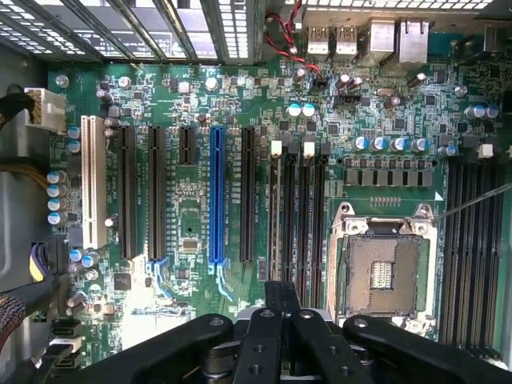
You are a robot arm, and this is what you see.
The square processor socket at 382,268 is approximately 0.049 meters in width.
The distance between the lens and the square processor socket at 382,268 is 0.219 meters.
